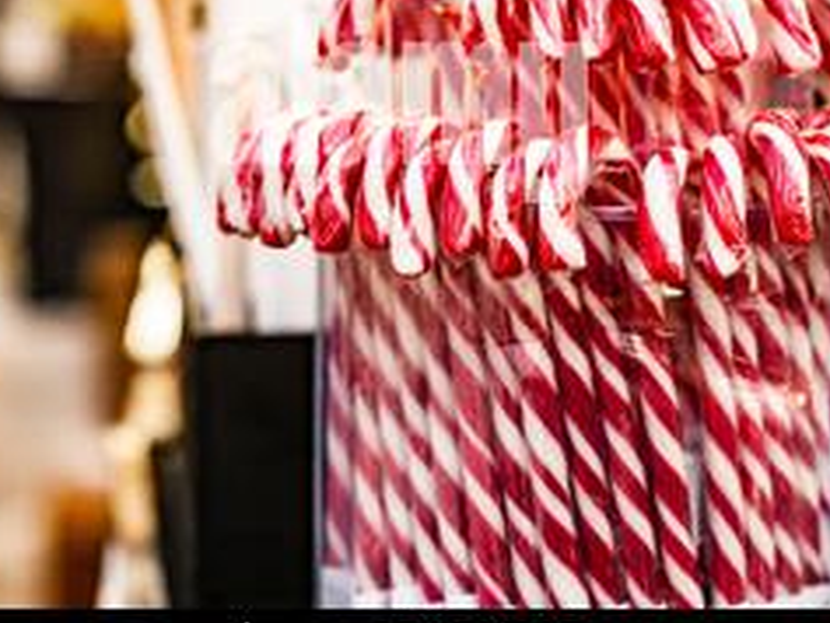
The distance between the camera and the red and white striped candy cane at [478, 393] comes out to 0.758 m.
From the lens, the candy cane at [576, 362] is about 0.750 m away.
